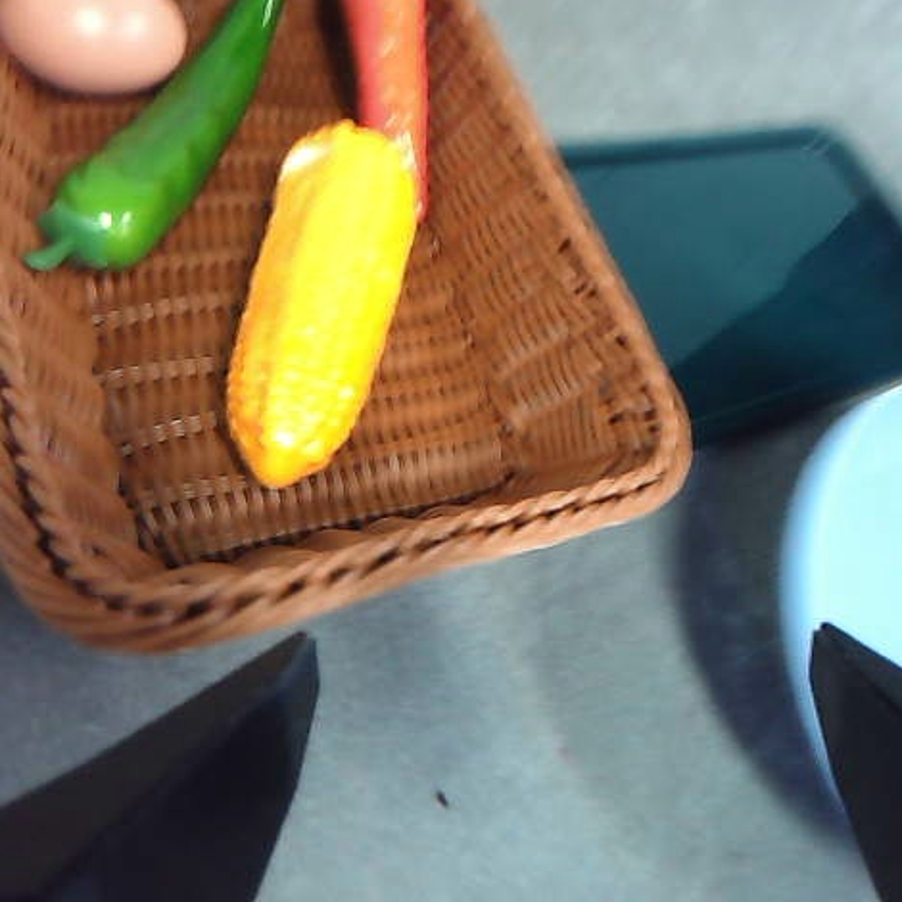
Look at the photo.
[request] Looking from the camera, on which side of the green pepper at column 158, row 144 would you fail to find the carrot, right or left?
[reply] left
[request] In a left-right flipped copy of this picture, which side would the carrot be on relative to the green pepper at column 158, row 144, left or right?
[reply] left
